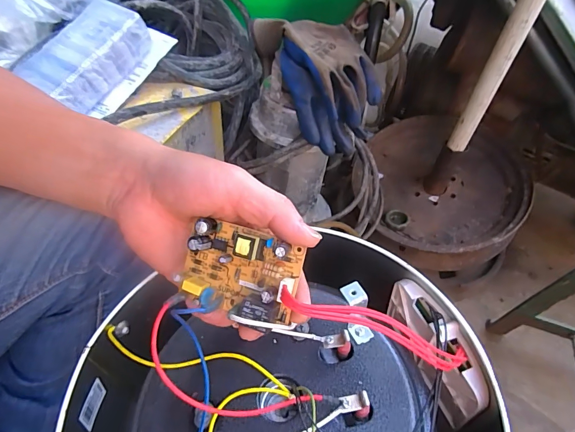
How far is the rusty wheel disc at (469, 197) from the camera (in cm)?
72.1
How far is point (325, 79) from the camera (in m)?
0.445
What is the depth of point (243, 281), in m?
0.207
